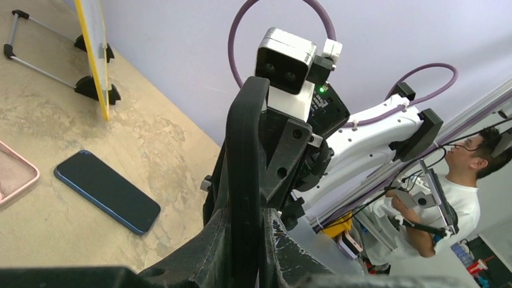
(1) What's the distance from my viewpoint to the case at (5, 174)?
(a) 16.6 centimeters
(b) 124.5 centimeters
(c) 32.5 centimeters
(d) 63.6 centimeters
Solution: (c)
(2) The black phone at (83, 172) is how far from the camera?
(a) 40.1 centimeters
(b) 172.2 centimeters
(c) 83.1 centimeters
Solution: (a)
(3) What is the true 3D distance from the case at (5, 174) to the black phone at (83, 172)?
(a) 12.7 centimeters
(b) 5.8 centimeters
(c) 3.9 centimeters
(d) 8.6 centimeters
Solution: (d)
